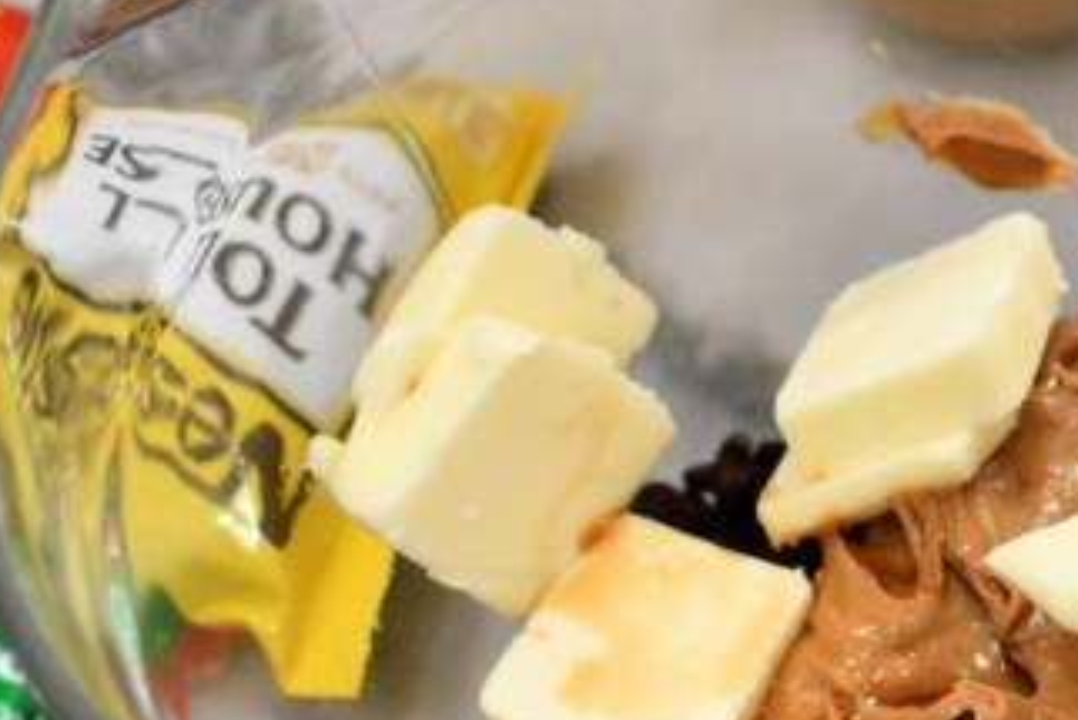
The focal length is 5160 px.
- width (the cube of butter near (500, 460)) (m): 0.035
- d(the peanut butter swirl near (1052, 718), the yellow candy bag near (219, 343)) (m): 0.124
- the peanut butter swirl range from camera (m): 0.663
